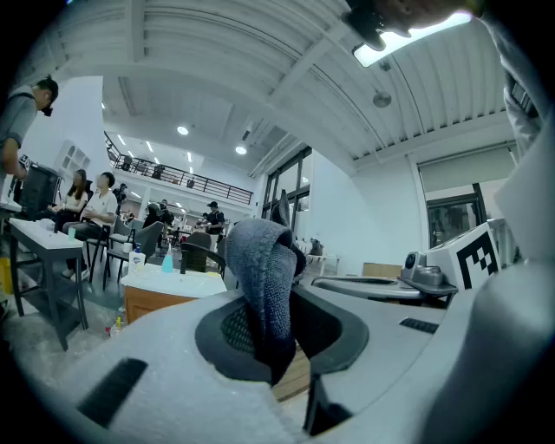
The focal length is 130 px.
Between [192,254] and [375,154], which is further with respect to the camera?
[375,154]

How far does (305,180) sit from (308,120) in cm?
263.1

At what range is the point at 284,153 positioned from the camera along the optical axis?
484.0 centimetres

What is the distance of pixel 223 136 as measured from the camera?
460.1cm

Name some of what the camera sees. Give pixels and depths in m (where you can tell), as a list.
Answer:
- cabinet (156, 298)
- cloth (265, 285): 0.075 m

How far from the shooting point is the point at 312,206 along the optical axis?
3176mm

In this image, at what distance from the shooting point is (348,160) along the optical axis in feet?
7.129

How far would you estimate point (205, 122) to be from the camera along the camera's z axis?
3.847 meters

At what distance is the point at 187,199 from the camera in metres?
5.299

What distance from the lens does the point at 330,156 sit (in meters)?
2.038

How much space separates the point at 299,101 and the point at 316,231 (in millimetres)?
2457

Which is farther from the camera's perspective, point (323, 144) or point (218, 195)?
point (218, 195)

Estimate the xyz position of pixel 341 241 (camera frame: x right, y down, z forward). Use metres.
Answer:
(1.209, 0.421, 2.318)

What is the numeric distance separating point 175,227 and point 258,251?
240.14 inches

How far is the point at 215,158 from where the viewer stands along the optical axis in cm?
546.4

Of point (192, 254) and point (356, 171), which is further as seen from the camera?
point (356, 171)

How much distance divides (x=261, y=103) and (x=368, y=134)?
167.7cm

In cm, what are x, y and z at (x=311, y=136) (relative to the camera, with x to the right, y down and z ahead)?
(49.9, -120.5, 168.5)
